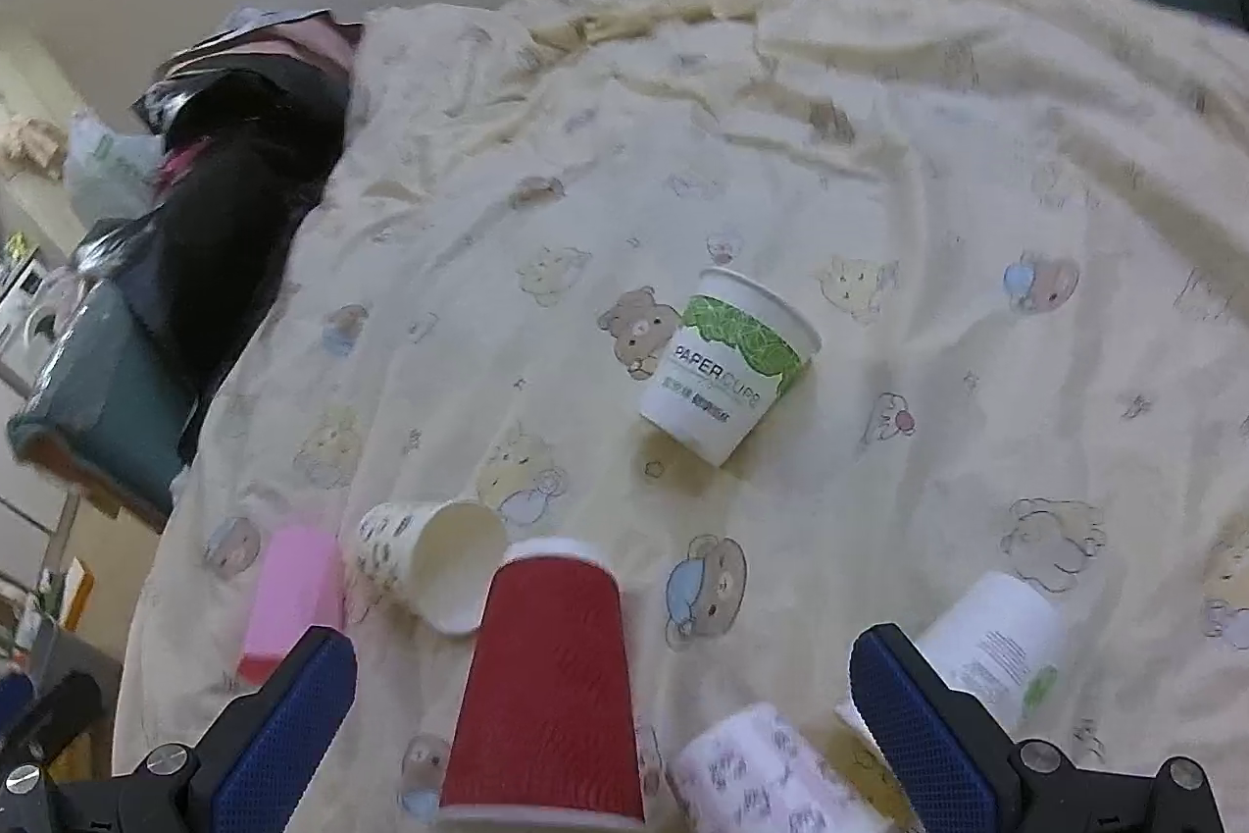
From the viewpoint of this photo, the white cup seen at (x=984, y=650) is 16.9 centimeters away.
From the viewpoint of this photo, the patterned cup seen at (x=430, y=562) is 28.0 centimeters away.
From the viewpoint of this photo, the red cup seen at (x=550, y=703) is 21.4 centimeters away.
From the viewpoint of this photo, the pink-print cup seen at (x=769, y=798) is 17.6 centimeters away.
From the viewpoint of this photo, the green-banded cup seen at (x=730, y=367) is 27.1 centimeters away.
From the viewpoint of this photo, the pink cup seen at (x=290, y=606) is 30.6 centimeters away.
